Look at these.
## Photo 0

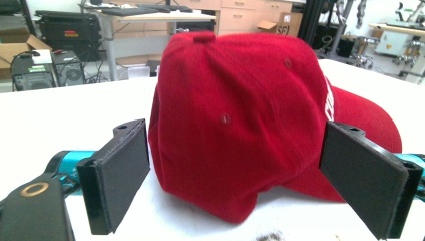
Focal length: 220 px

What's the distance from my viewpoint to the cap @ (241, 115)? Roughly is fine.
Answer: Approximately 14 centimeters.
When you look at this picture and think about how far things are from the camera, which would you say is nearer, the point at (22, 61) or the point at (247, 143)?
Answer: The point at (247, 143) is nearer the lens.
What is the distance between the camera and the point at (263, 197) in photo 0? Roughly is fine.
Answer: I'd say 20 centimeters.
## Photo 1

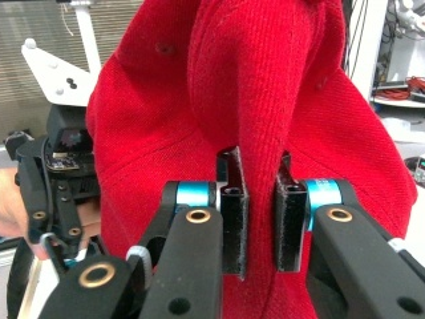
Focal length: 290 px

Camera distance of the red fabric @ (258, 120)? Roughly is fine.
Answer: Roughly 9 centimeters.
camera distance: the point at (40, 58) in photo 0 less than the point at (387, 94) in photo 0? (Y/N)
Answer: N.
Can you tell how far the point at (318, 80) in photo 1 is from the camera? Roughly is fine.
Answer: Roughly 14 centimeters from the viewpoint.
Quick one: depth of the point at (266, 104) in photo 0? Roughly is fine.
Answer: Estimated at 14 centimeters.
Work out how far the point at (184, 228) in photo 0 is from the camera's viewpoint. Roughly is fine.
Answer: Around 16 centimeters.
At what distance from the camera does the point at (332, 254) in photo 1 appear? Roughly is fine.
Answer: Its depth is about 6 centimeters.
